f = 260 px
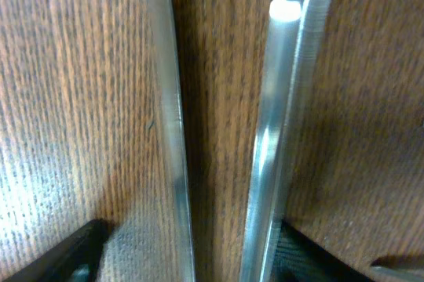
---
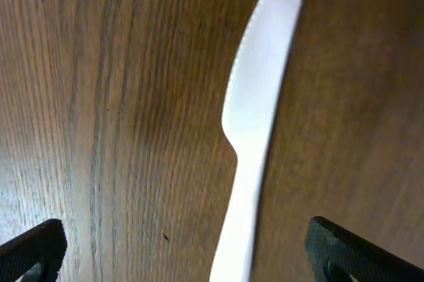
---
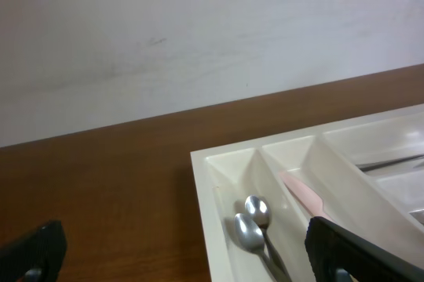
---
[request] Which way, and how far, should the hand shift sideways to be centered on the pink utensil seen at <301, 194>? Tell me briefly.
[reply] For the pink utensil seen at <301, 194>: 14.1cm right.
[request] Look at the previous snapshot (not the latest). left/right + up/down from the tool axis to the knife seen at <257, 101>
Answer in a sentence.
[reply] Slide 3.2cm right and 3.8cm up.
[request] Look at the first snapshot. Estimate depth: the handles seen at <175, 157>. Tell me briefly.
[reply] Somewhere near 8.4cm.
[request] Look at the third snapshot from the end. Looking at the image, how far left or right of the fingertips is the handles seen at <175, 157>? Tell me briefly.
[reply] Roughly 0.3cm left.
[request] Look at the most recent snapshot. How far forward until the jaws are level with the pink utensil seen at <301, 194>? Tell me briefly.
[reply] 18.5cm in the pointing direction.
